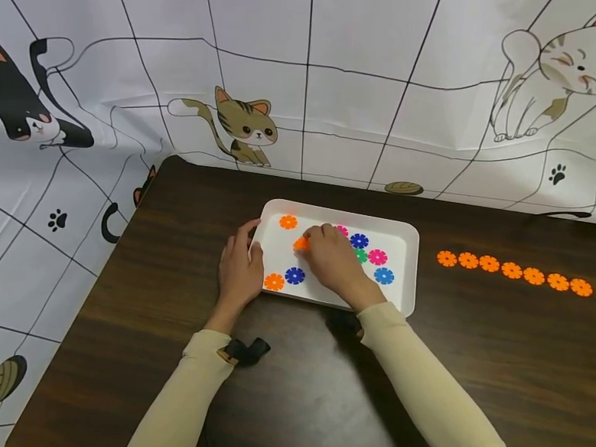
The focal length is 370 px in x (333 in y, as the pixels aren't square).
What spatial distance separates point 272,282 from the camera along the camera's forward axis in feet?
2.01

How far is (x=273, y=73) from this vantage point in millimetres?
458

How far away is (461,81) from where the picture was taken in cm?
42.2

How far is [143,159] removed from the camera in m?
0.66

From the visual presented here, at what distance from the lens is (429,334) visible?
59.8 centimetres

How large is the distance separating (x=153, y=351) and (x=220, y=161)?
371 mm

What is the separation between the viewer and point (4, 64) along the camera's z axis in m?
0.35

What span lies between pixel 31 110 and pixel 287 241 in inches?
16.56

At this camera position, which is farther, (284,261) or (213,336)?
(284,261)

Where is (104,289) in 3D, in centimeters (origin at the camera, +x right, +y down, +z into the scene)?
(-31.8, 12.0, 59.2)

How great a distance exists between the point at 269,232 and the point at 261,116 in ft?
0.76

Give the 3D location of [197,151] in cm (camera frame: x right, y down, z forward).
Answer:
(-18.5, -14.7, 66.5)

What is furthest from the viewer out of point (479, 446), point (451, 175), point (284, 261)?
point (284, 261)

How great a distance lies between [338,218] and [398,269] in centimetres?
13.8

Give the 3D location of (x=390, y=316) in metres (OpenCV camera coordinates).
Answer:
(0.115, 0.129, 0.472)

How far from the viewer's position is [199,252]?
630mm

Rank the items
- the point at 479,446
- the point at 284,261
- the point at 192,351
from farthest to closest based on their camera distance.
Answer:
the point at 284,261 > the point at 192,351 > the point at 479,446

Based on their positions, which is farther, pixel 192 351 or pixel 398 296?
pixel 398 296

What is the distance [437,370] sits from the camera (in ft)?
1.41

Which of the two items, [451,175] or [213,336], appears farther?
[451,175]

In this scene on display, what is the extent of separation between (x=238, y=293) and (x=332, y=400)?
21.3cm

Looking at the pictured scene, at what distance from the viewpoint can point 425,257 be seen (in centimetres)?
66.2

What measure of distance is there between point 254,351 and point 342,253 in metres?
0.20
